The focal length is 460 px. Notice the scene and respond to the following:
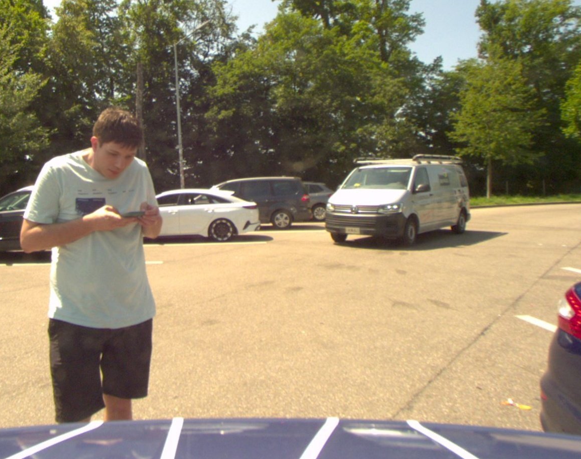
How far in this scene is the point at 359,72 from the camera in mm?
30460

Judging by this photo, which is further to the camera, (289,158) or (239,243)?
(289,158)

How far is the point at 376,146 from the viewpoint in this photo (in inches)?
1223

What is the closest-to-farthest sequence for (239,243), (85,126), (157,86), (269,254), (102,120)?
(269,254), (239,243), (85,126), (102,120), (157,86)

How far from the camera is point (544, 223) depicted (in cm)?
1802

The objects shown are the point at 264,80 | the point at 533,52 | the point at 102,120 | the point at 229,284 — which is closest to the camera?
the point at 229,284

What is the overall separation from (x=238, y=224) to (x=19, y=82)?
425 inches

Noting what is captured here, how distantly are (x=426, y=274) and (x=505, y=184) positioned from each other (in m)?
35.4

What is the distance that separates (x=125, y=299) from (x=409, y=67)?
37471mm

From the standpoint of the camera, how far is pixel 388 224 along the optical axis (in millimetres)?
10792

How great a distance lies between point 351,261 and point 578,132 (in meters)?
26.1

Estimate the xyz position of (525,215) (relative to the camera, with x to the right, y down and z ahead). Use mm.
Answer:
(8937, -665, 21255)

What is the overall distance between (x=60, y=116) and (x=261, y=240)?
14.1m

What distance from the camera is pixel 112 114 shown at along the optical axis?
22806 millimetres

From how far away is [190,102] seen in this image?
26.2 meters

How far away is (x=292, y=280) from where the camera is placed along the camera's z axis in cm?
806

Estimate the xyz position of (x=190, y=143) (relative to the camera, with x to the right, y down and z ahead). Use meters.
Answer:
(-6.25, -5.25, 27.21)

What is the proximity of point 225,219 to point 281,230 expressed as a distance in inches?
135

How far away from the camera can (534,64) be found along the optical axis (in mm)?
39000

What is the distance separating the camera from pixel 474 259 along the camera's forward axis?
1044 centimetres

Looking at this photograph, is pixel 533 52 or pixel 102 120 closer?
pixel 102 120

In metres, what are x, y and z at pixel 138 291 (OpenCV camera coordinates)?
(-0.65, 0.26, 1.86)

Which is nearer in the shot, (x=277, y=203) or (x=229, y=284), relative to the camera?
(x=229, y=284)
